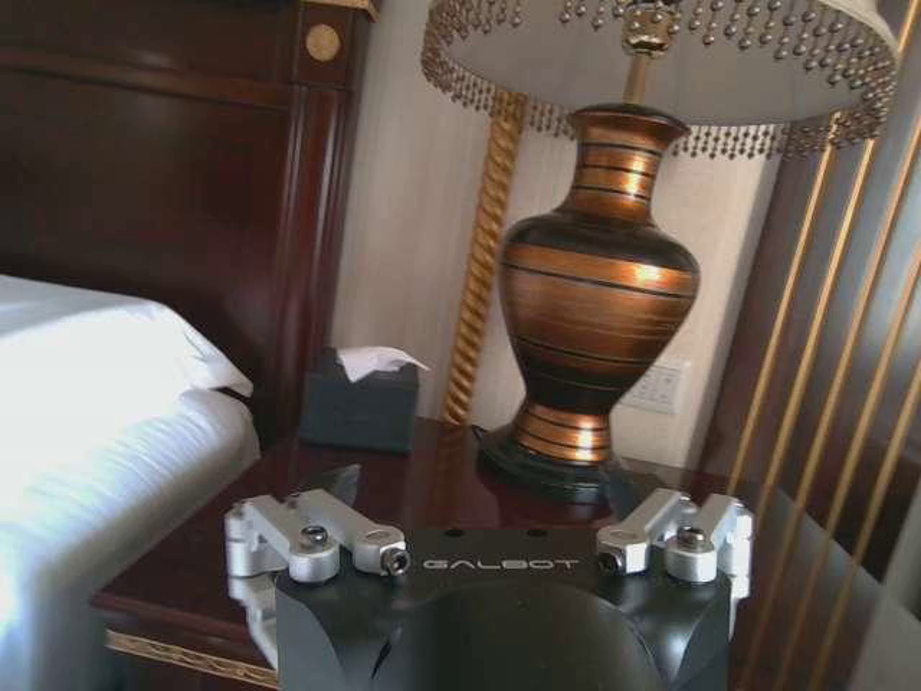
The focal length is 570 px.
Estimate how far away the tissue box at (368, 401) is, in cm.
69.3
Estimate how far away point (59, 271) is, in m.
0.881
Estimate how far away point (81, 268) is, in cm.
88.2
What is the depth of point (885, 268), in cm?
78.0
